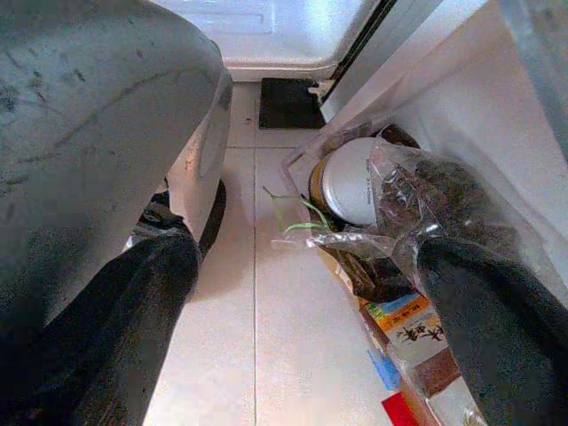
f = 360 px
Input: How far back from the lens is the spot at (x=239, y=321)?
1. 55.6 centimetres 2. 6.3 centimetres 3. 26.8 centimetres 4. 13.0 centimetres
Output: 1
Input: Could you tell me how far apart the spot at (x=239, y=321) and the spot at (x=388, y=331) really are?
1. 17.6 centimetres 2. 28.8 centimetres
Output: 2
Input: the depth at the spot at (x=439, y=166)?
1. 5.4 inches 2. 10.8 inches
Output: 2
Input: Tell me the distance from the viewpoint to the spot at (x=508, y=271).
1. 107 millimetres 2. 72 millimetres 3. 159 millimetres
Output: 2
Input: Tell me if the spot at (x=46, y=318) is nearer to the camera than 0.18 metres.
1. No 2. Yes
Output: 2
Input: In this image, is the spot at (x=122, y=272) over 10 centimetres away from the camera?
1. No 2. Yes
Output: 1
